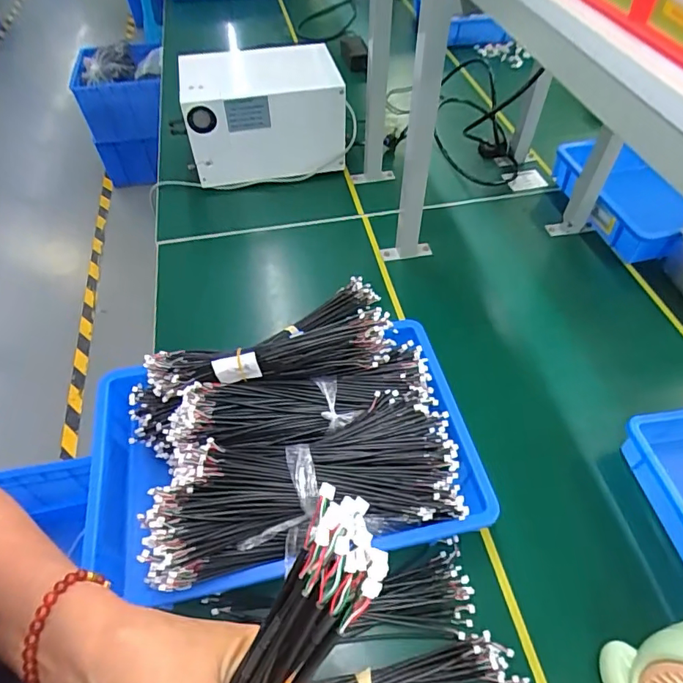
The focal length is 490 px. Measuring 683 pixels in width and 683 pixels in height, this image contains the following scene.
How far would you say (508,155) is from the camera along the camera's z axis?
1045 millimetres

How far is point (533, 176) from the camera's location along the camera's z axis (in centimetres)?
99.8

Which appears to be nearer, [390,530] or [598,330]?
[390,530]

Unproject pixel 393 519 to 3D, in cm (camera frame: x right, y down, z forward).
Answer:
(5.6, 18.9, 51.7)

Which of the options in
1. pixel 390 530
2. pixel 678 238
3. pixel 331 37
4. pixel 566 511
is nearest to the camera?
pixel 390 530

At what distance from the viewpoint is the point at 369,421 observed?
1.829ft

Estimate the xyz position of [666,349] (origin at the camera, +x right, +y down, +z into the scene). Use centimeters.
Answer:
(53.8, 1.4, 80.5)

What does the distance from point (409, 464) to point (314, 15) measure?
1.071 m

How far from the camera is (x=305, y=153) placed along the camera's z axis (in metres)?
0.954

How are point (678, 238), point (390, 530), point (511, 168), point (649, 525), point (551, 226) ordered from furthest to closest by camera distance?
point (511, 168), point (551, 226), point (678, 238), point (649, 525), point (390, 530)

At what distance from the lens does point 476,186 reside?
93.5 centimetres

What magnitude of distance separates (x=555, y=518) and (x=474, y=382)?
0.243 m

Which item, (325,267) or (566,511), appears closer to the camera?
(566,511)

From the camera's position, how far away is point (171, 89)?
4.560 feet

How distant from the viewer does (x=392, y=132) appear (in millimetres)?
1101

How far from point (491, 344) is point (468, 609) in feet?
1.413

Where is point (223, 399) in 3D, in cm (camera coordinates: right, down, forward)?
(-14.0, 6.9, 58.0)

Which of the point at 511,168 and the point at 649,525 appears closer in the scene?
the point at 649,525

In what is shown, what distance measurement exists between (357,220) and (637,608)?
0.732 m

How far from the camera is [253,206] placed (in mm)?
922

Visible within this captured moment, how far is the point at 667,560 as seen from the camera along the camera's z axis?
557 millimetres

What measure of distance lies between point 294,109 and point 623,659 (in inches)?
35.22

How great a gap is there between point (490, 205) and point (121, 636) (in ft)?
3.042
